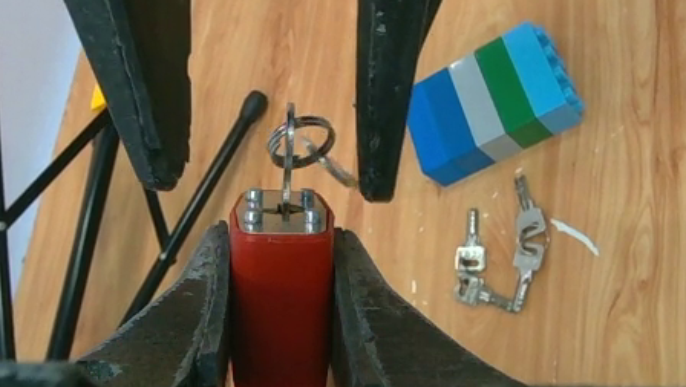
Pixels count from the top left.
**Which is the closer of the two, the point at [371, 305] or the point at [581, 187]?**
The point at [371, 305].

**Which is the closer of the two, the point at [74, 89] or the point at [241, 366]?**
The point at [241, 366].

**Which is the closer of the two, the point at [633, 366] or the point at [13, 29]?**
The point at [633, 366].

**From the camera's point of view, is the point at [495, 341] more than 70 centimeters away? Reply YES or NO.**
NO.

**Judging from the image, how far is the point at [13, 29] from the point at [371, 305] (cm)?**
76.9 centimeters.

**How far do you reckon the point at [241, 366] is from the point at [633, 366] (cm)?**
33.1 centimeters.

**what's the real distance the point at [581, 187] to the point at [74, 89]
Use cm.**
60.6 centimeters.

